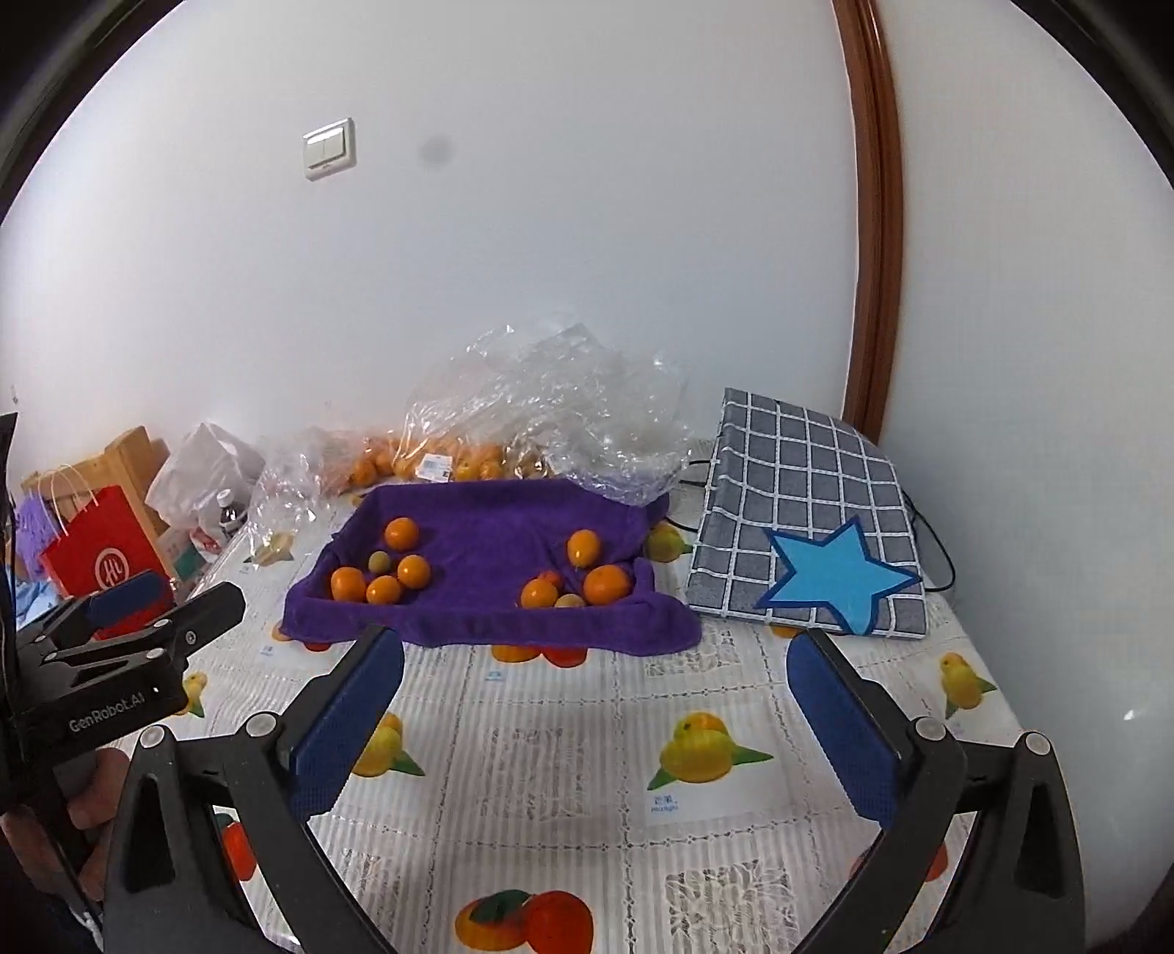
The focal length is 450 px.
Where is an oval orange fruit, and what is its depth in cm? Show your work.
Location: (605, 584)
Opposite edges: (583, 595), (626, 574)
Span in pixels = sqrt((626 - 583)^2 + (595 - 574)^2) = 48 px
Real span ≈ 4.2 cm
Depth = focal length * real span / span in pixels = 450 * 4.2 / 48 = 39.4 cm
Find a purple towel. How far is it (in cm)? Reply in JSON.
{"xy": [486, 534], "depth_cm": 50.0}
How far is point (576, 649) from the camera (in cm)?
36.8
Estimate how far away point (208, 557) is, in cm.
63.5
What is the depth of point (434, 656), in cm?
36.2
